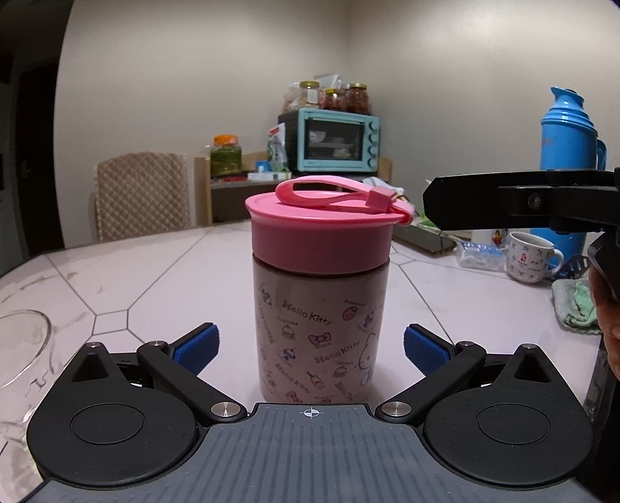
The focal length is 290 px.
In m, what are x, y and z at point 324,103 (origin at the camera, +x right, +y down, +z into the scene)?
(0.063, -0.699, 1.208)

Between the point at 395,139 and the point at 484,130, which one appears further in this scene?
the point at 395,139

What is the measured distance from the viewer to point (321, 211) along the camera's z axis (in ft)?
0.477

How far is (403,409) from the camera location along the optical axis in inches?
2.42

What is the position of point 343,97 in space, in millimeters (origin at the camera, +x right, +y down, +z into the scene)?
(151, -750, 1230)

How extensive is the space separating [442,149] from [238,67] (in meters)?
1.023

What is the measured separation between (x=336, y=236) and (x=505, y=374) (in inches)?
3.58

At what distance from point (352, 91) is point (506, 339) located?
4.384 feet

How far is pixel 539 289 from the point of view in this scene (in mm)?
349

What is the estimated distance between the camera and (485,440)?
4.4cm

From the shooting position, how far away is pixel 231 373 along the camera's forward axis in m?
0.215

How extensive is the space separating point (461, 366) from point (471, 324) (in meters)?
0.243

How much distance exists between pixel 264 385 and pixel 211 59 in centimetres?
144.5

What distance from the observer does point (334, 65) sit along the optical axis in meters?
1.382

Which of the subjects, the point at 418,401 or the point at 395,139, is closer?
the point at 418,401

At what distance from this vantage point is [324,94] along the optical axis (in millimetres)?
1197

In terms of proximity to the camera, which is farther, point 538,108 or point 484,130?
point 484,130

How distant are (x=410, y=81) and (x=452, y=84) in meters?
0.235

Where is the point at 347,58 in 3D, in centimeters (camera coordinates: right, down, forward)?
(20.8, -114.4, 139.6)

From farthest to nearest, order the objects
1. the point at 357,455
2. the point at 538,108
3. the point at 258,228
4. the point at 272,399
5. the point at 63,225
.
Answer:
1. the point at 63,225
2. the point at 538,108
3. the point at 272,399
4. the point at 258,228
5. the point at 357,455

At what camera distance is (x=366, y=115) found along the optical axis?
4.274ft

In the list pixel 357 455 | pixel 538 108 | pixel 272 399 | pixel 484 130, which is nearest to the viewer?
pixel 357 455

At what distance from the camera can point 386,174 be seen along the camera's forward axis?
1372 mm
